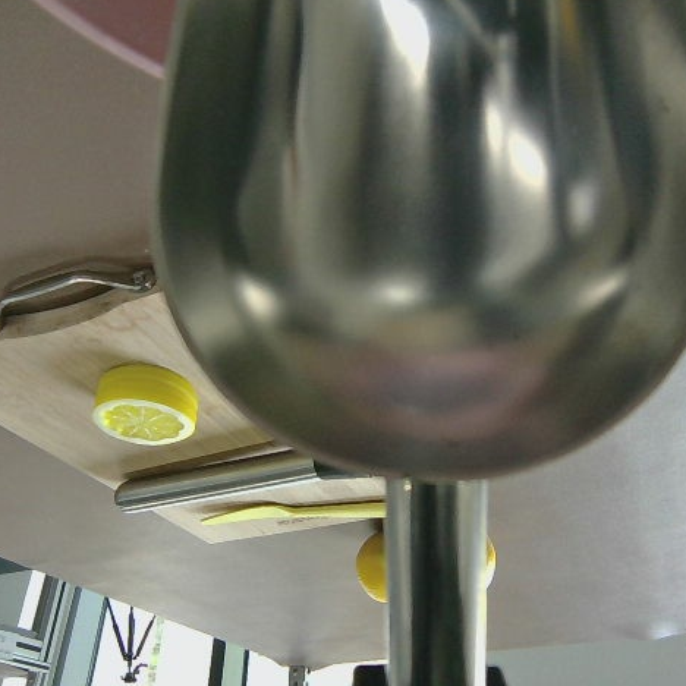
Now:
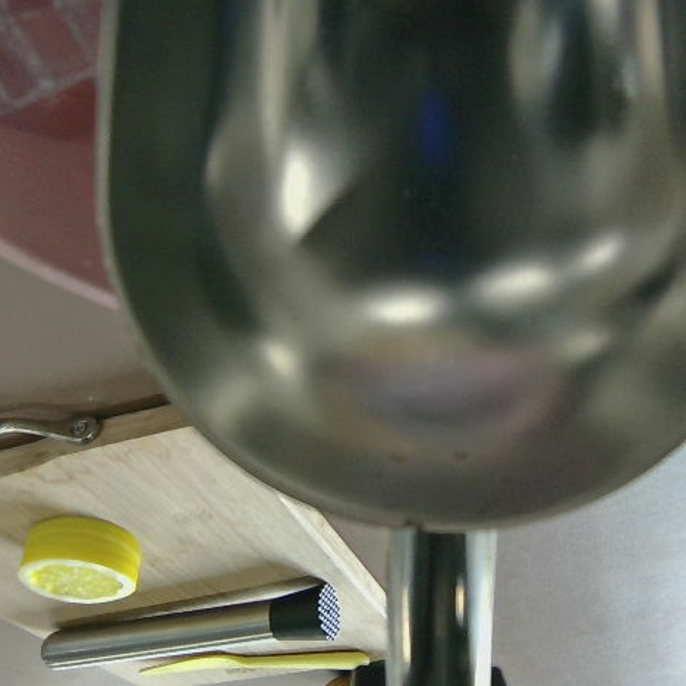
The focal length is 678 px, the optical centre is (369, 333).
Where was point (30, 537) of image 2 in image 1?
[100, 383]
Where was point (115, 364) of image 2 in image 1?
hidden
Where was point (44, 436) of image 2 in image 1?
[109, 286]
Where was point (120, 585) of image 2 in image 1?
[182, 426]
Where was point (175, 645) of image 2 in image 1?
[231, 487]
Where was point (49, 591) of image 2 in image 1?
[119, 433]
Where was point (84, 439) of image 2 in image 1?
[143, 287]
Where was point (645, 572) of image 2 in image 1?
[660, 422]
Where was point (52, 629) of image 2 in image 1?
[122, 480]
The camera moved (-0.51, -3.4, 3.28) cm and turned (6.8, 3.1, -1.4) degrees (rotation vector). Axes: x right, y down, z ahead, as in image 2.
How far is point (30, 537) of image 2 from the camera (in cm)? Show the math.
Same point in image 1: (100, 383)
Lens distortion: small
Without the rotation = (100, 383) rotated by (-6.8, -3.1, 1.4) degrees = (50, 460)
Disparity in y = 460 - 537 = -77 px
Pixels from centre = 460 - 333 = 127 px
Depth = (focal length * move down - pixels from centre * move ahead) / disparity = (678 * (-3.4) - 127 * 3.28) / (-77) = (-2305.2 - 416.56) / (-77) = -2721.76 / (-77) = 35.3 cm
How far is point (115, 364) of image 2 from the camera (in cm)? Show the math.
Same point in image 1: hidden, so can't triangulate
Estimated depth ≈ 28.8 cm
